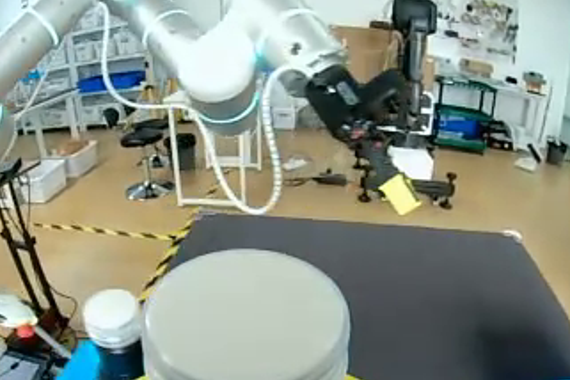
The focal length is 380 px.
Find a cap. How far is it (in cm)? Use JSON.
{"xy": [245, 345], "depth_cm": 6.9}
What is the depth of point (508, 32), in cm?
332.2
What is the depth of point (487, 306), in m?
0.509
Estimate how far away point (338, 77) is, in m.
0.404
